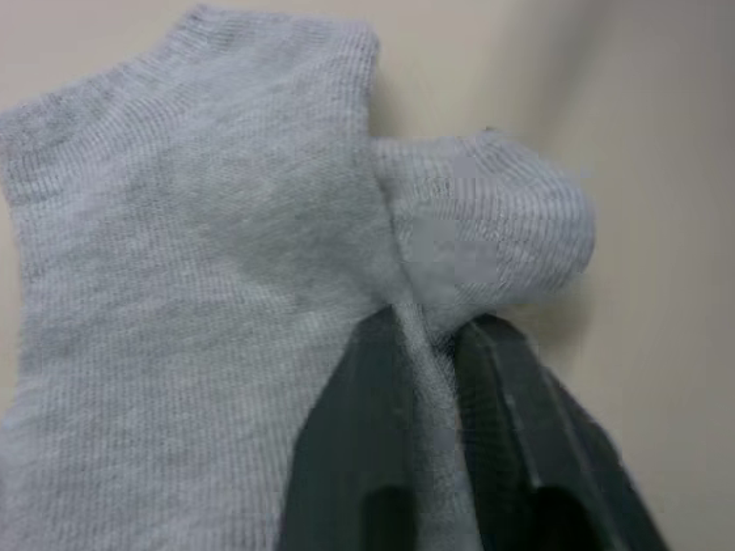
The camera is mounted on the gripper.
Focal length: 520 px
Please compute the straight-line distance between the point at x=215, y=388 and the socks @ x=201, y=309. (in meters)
Approx. 0.015 meters.
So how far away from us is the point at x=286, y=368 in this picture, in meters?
Approx. 0.090 meters.
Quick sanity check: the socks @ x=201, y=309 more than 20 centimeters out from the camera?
No.
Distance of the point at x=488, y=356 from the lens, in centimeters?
Approx. 7.4 centimeters.
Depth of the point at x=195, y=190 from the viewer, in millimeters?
Approx. 102 millimeters.
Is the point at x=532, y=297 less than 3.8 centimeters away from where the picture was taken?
No.
